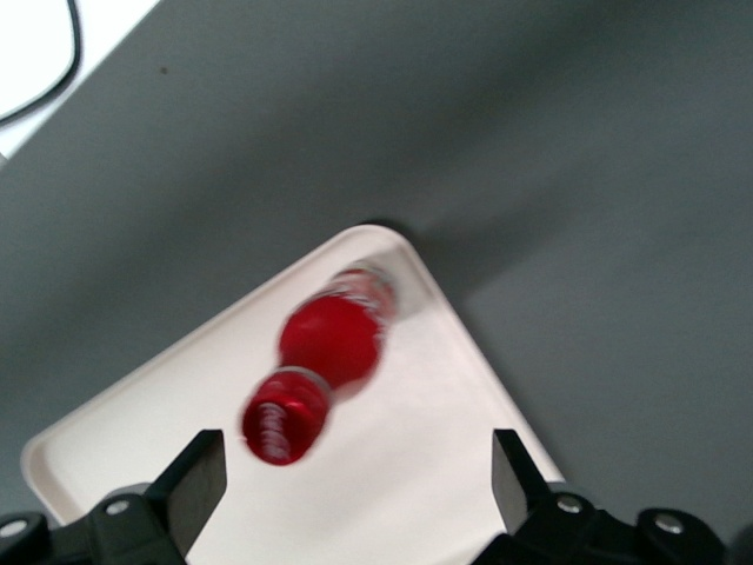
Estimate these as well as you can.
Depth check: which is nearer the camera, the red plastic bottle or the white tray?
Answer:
The red plastic bottle
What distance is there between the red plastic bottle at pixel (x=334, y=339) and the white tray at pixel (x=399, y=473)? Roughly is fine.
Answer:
~0.19m
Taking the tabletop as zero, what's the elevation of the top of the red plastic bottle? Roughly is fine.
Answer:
~0.17m
